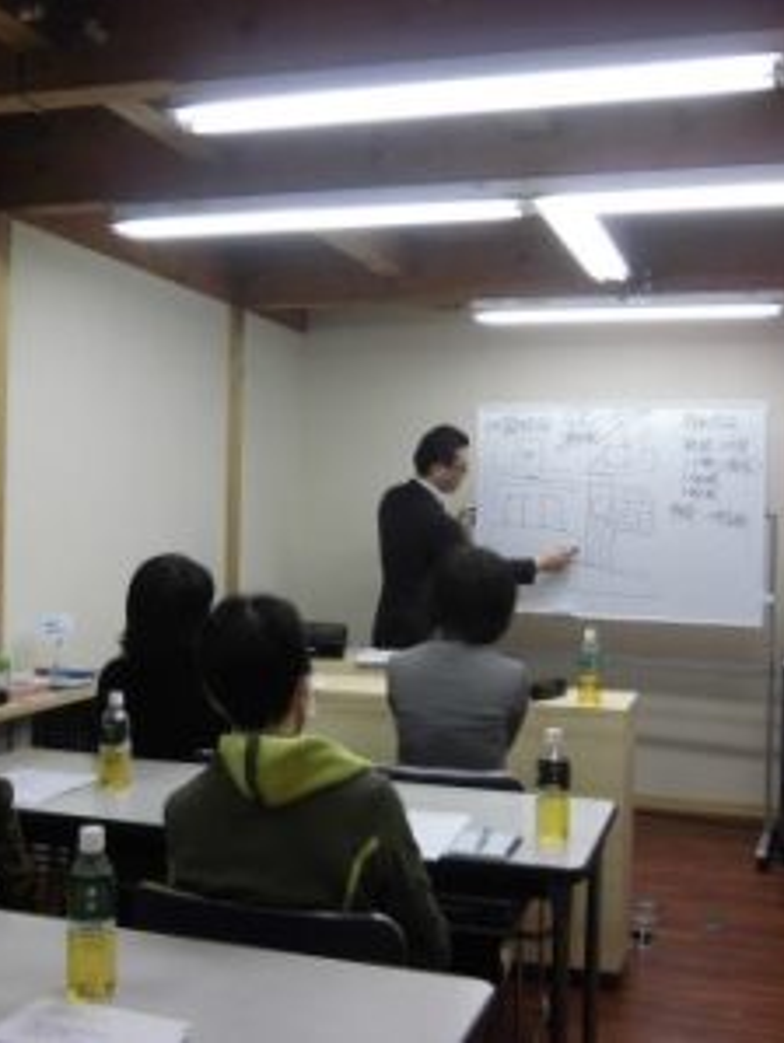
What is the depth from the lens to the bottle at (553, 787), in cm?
262.4
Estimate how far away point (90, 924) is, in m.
1.616
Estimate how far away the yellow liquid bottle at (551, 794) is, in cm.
262.4
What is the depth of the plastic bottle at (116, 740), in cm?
284.8
